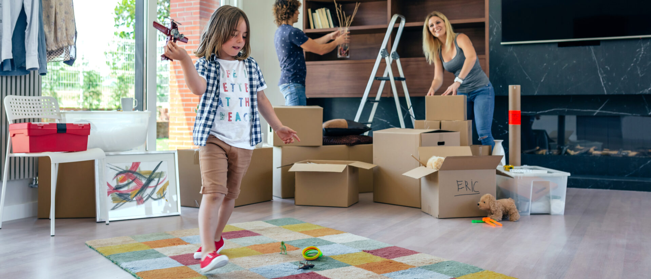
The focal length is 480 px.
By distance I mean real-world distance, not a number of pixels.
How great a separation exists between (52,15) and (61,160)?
2.82 feet

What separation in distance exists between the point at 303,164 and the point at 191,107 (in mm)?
1361

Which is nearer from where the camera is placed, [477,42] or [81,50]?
[81,50]

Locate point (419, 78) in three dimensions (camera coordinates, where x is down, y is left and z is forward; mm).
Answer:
(-497, -770, 3926)

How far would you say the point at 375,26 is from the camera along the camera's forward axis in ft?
13.4

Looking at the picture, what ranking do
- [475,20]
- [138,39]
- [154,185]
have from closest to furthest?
1. [154,185]
2. [138,39]
3. [475,20]

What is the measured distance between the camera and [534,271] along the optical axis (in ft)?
5.31

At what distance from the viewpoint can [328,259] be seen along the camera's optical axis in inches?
68.1

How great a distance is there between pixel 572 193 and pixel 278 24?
2.43m

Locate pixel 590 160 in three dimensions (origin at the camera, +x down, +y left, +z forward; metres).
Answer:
(0.17, -2.15, 3.90)

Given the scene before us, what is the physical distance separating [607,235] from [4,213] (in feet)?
9.50

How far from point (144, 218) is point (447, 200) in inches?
61.8

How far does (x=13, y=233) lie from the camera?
7.18 ft

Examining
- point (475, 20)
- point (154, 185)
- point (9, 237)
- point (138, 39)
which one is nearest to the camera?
point (9, 237)

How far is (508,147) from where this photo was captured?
13.6ft

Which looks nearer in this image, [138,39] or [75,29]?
[75,29]

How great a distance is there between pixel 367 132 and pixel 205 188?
122 inches

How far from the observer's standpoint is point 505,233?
2.19m

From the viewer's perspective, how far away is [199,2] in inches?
154

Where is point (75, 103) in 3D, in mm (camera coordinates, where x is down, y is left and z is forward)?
(-211, 1481, 2855)

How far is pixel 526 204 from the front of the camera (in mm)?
2604

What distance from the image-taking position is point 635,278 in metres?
1.55

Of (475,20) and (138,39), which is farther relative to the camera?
(475,20)
